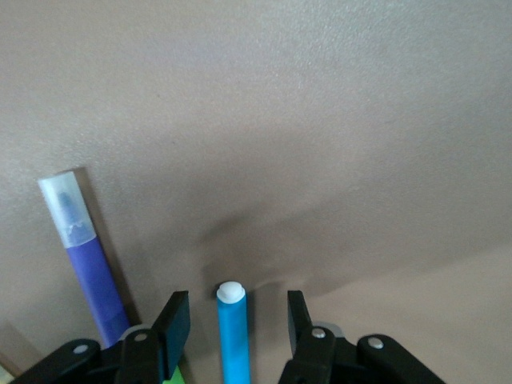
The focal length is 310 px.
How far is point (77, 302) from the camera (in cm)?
17.3
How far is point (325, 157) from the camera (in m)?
0.153
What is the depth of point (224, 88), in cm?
14.4
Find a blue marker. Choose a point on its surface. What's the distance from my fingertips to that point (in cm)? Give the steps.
Where the fingertips would meet: at (237, 306), depth ≈ 16.4 cm
Blue marker: at (232, 300), depth ≈ 16.1 cm
Forward = object depth - fingertip depth = 16.1 - 16.4 = -0.3 cm
Right of the fingertips ≈ -0.2 cm
Down from the fingertips ≈ -0.4 cm
Total distance = √(forward² + right² + down²) = √((-0.3)² + (-0.2)² + (-0.4)²) = 0.5 cm
